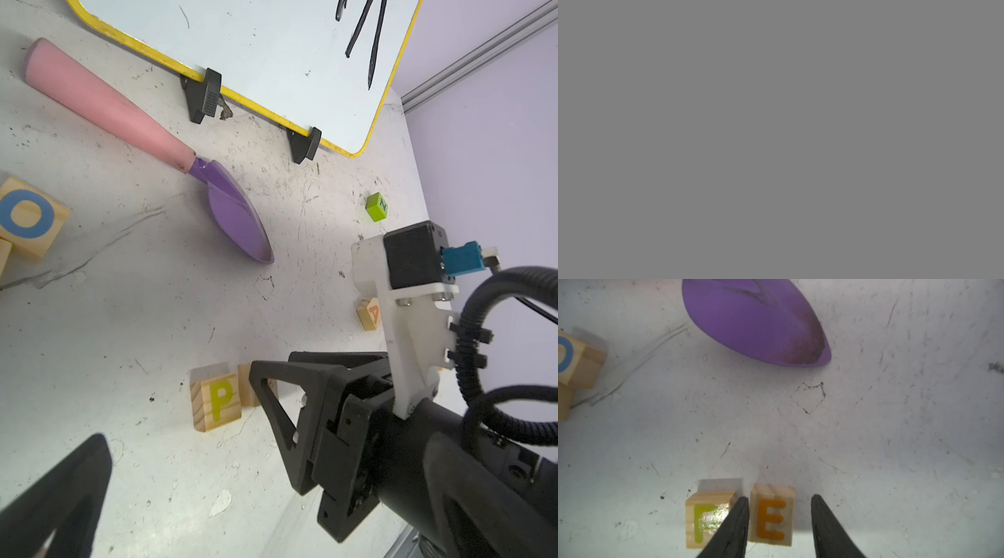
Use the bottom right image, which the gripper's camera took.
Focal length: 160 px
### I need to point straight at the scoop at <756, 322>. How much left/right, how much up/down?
Left 15mm / up 93mm.

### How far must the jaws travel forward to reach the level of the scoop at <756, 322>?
48mm.

